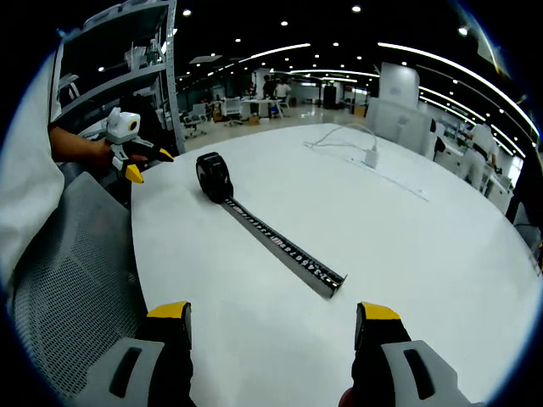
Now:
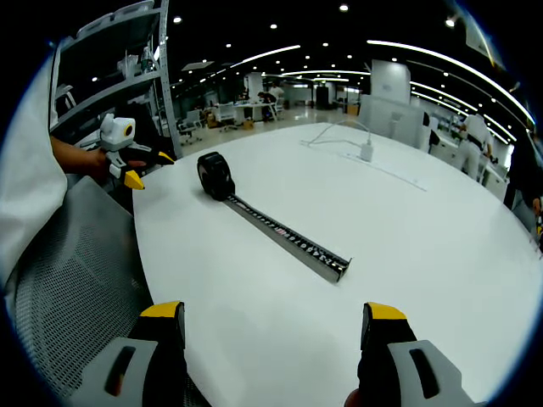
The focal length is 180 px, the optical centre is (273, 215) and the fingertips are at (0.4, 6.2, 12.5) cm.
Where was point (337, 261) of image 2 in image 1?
[332, 277]
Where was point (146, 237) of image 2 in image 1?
[141, 236]
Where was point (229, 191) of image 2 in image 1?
[227, 193]
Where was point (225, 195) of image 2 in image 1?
[222, 197]
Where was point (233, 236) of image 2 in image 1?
[228, 241]
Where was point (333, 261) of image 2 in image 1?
[328, 277]
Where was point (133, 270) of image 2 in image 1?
[127, 269]
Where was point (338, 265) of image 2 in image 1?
[332, 281]
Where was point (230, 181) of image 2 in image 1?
[228, 183]
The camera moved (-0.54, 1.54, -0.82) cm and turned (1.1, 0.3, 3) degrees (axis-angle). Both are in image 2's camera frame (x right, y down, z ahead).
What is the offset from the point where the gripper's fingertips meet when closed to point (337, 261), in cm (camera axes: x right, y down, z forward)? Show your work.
In image 1: (332, 277)
Lens distortion: small
With the camera's turn undone = (332, 277) rotated by (-1.1, -0.3, -3) degrees = (335, 278)
Disparity in y = 278 - 261 = 17 px
Pixels from centre = 278 - 215 = 63 px
Depth = (focal length * move down - pixels from centre * move ahead) / disparity = (180 * 1.54 - 63 * (-0.82)) / 17 = (277.2 - (-51.66)) / 17 = 328.86 / 17 = 19.3 cm
Right of the camera: about 7.4 cm
Down from the camera: about 5.3 cm
From the fingertips = (right, down, depth) - fingertips = (7.4, 5.3, 19.3) - (0.4, 6.2, 12.5) = (7.0, -0.9, 6.8) cm
Is that point where the fingertips would close? no
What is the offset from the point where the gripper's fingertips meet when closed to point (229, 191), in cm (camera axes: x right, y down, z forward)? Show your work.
In image 1: (227, 193)
Lens distortion: small
With the camera's turn undone = (227, 193) rotated by (-1.1, -0.3, -3) degrees = (225, 199)
Disparity in y = 199 - 191 = 8 px, too small to triangulate
Depth by eye: about 32.9 cm
Right of the camera: about -8.2 cm
Down from the camera: about -4.5 cm
From the fingertips = (right, down, depth) - fingertips = (-8.2, -4.5, 32.9) - (0.4, 6.2, 12.5) = (-8.6, -10.7, 20.4) cm
Is that point where the fingertips would close? no
